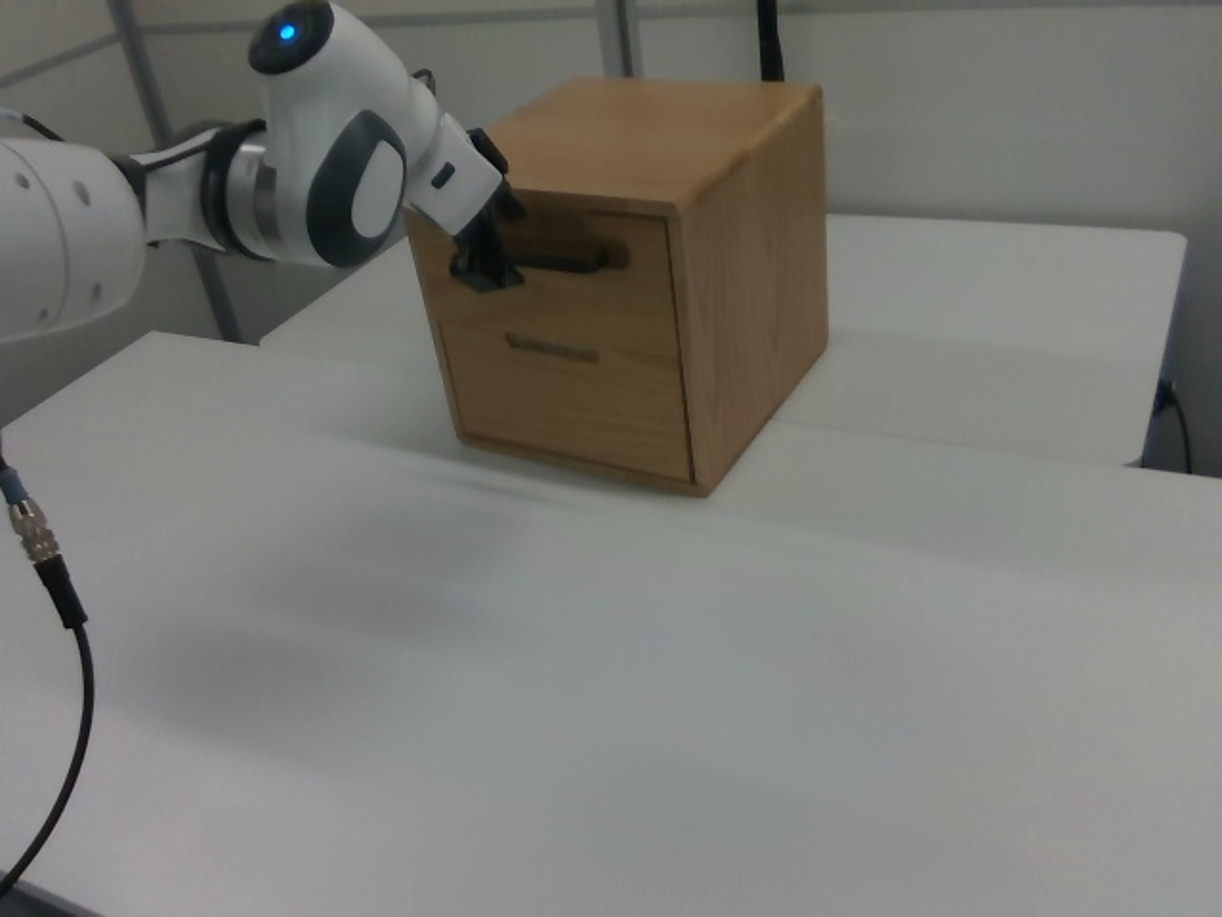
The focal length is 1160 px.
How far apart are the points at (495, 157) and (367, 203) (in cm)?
26.8
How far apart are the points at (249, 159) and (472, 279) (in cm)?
25.4
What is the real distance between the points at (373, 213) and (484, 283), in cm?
22.4
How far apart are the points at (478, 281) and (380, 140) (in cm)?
23.9
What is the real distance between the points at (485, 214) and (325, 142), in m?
0.231
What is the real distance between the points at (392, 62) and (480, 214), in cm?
19.4
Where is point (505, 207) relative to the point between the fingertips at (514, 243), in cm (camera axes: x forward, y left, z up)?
0.2, 0.9, 3.6
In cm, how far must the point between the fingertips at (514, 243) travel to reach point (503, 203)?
3.9
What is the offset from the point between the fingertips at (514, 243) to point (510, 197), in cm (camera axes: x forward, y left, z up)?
-1.6, 0.2, 4.1
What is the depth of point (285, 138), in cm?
81.1
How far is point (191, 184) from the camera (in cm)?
84.7
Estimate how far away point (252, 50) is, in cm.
81.5
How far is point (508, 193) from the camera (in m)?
1.099
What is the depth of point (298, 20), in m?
0.810
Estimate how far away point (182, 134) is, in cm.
87.0
